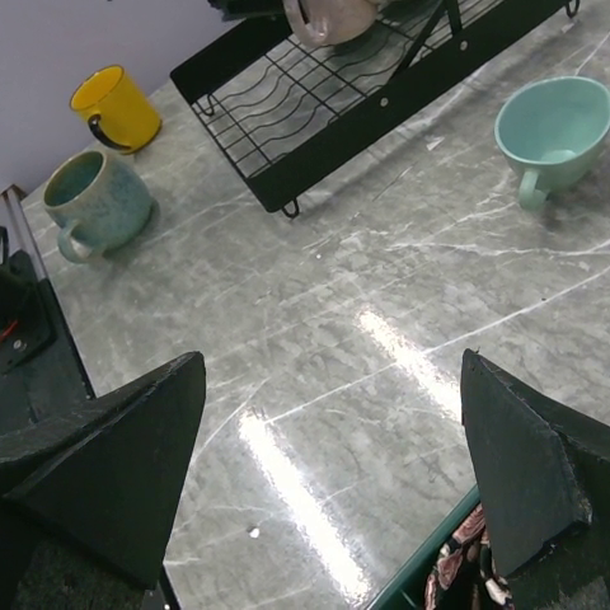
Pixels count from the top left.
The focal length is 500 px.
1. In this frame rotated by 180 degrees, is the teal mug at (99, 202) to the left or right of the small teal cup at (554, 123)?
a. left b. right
b.
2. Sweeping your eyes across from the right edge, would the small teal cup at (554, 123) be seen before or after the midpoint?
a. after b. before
b.
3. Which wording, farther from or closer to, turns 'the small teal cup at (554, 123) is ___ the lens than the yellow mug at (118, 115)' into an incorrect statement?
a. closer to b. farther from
b.
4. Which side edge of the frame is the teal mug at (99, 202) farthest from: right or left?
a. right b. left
a.
